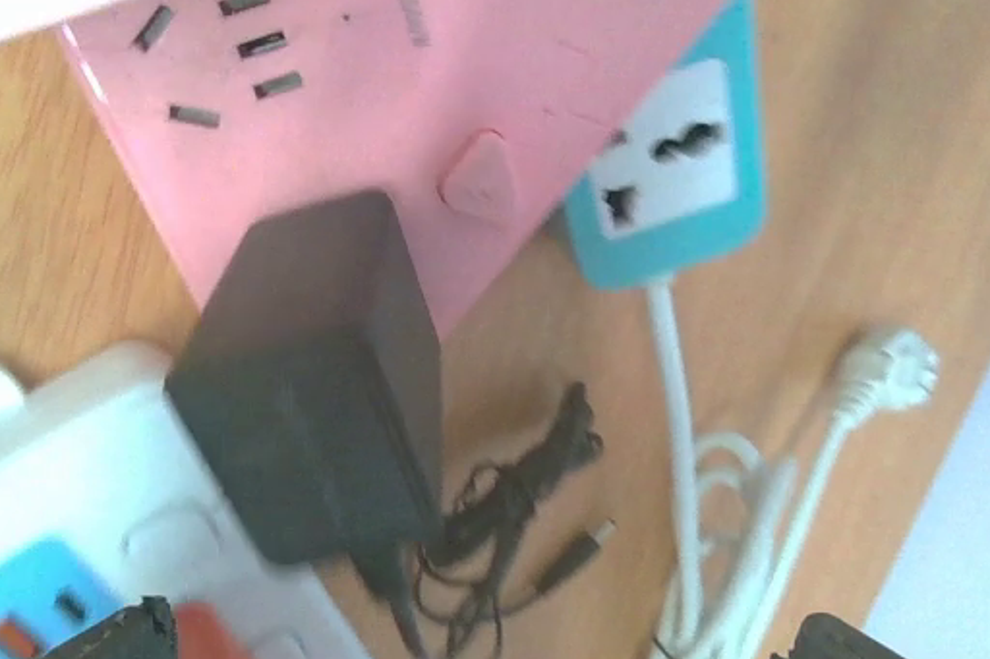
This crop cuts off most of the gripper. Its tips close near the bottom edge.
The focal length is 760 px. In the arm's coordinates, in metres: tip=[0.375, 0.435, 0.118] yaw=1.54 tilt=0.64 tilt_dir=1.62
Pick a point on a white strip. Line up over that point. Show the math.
White strip: pixel (35, 484)
Spot straight below the gripper: (393, 568)
Gap right in the picture: about -0.039 m
Gap up in the picture: about 0.002 m
Picture right, in the arm's axes = (cos(yaw), sin(yaw)) = (cos(1.54), sin(1.54)) = (0.031, 1.000)
Picture up, in the arm's axes = (-sin(yaw), cos(yaw)) = (-1.000, 0.031)
Move = gap right * picture right + gap up * picture up = -0.039 * (0.031, 1.000) + 0.002 * (-1.000, 0.031) = (-0.003, -0.039) m
New position = tip + move = (0.375, 0.435) + (-0.003, -0.039) = (0.372, 0.396) m
Length of the move = sqrt((-0.003)^2 + (-0.039)^2) = 0.039 m
Lined up before moving (within 0.02 m)? 0.039 >= 0.02, so no
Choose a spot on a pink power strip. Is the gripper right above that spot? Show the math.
Pink power strip: pixel (441, 58)
Spot straight below the gripper: (393, 568)
Gap right in the picture: about 0.030 m
Gap up in the picture: about 0.068 m
Picture right, in the arm's axes = (cos(yaw), sin(yaw)) = (cos(1.54), sin(1.54)) = (0.031, 1.000)
Picture up, in the arm's axes = (-sin(yaw), cos(yaw)) = (-1.000, 0.031)
Move = gap right * picture right + gap up * picture up = 0.030 * (0.031, 1.000) + 0.068 * (-1.000, 0.031) = (-0.067, 0.032) m
New position = tip + move = (0.375, 0.435) + (-0.067, 0.032) = (0.308, 0.467) m
Length of the move = sqrt((-0.067)^2 + 0.032^2) = 0.074 m
Lined up (within 0.02 m)? 0.074 >= 0.02, so no
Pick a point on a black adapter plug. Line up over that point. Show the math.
Black adapter plug: pixel (316, 377)
Spot straight below the gripper: (393, 568)
Gap right in the picture: about -0.012 m
Gap up in the picture: about 0.034 m
Picture right, in the arm's axes = (cos(yaw), sin(yaw)) = (cos(1.54), sin(1.54)) = (0.031, 1.000)
Picture up, in the arm's axes = (-sin(yaw), cos(yaw)) = (-1.000, 0.031)
Move = gap right * picture right + gap up * picture up = -0.012 * (0.031, 1.000) + 0.034 * (-1.000, 0.031) = (-0.034, -0.011) m
New position = tip + move = (0.375, 0.435) + (-0.034, -0.011) = (0.341, 0.424) m
Length of the move = sqrt((-0.034)^2 + (-0.011)^2) = 0.036 m
Lined up before moving (within 0.02 m)? 0.036 >= 0.02, so no
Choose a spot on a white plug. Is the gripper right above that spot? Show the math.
White plug: pixel (886, 368)
Spot straight below the gripper: (393, 568)
Gap right in the picture: about 0.247 m
Gap up in the picture: about -0.043 m (as if seen from straight overhead; perspective puts the point's pixel above the landing spot)
Picture right, in the arm's axes = (cos(yaw), sin(yaw)) = (cos(1.54), sin(1.54)) = (0.031, 1.000)
Picture up, in the arm's axes = (-sin(yaw), cos(yaw)) = (-1.000, 0.031)
Move = gap right * picture right + gap up * picture up = 0.247 * (0.031, 1.000) + (-0.043) * (-1.000, 0.031) = (0.051, 0.246) m
New position = tip + move = (0.375, 0.435) + (0.051, 0.246) = (0.426, 0.681) m
Length of the move = sqrt(0.051^2 + 0.246^2) = 0.251 m
Lined up (within 0.02 m)? 0.251 >= 0.02, so no
